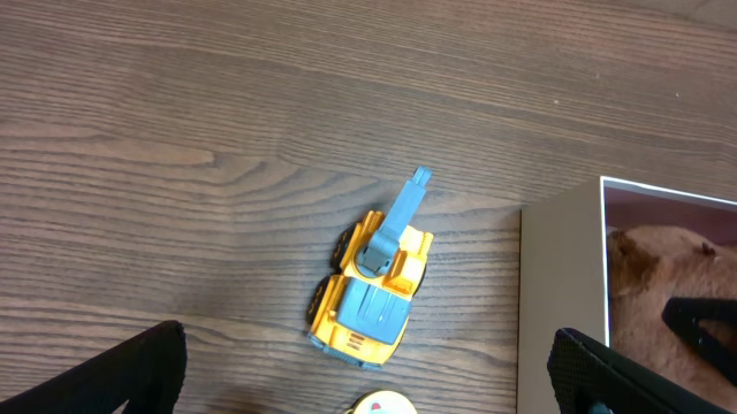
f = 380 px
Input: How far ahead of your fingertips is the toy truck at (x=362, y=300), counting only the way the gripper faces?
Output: Looking down the gripper's axis, the fingertips are behind the toy truck at (x=362, y=300) by 99 millimetres.
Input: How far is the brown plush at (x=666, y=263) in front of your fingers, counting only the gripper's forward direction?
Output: The axial distance from the jaws to the brown plush at (x=666, y=263) is 124 millimetres.
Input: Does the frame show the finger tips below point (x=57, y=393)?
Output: No.
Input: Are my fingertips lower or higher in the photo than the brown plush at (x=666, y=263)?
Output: The fingertips are lower in the photo.
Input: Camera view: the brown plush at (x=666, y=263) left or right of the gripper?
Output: Relative to the end effector, the brown plush at (x=666, y=263) falls on the right.
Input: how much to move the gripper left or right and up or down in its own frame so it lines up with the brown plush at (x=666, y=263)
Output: Aligning the claw with the brown plush at (x=666, y=263) in the gripper frame takes 187 millimetres right and 62 millimetres down.
